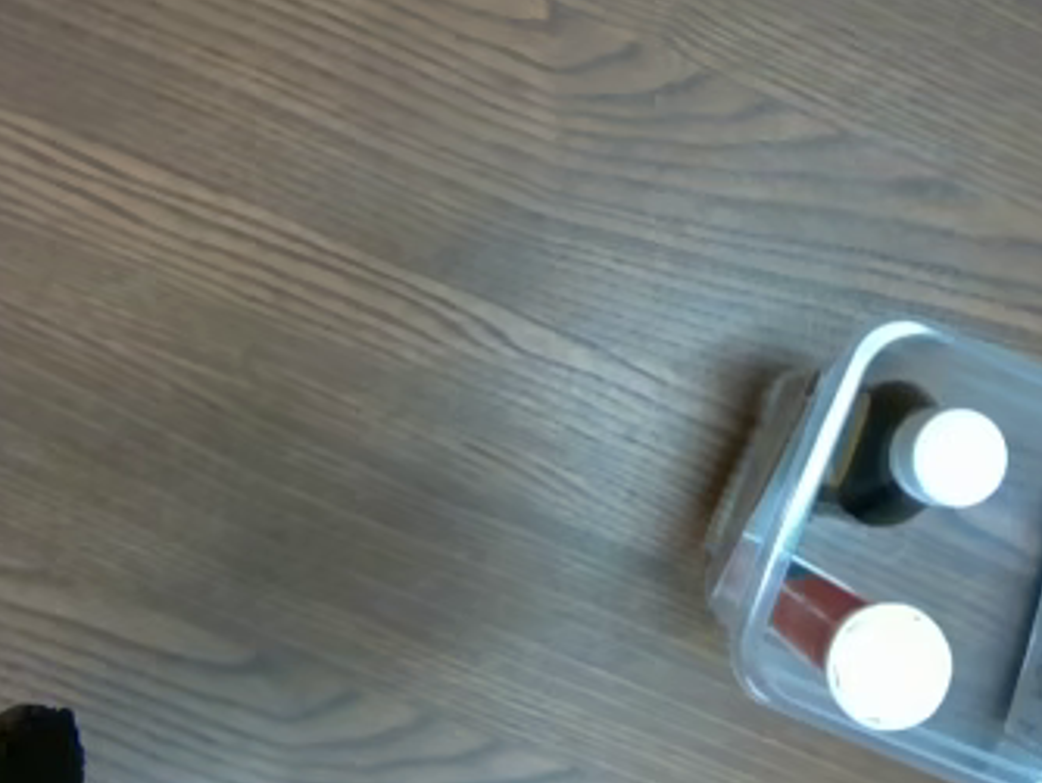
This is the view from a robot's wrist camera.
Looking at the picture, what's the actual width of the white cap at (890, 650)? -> 0.034 m
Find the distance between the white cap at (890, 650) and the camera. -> 0.273 m
